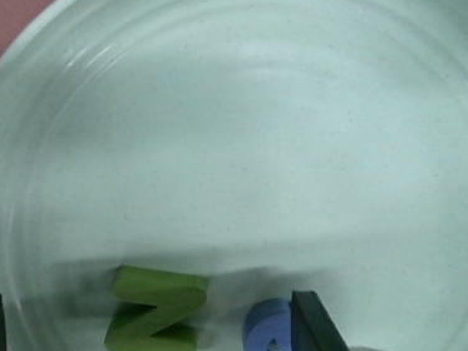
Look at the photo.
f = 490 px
The pale green round shallow plate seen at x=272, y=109 is located 7.7 centimetres from the end effector's fingertips.
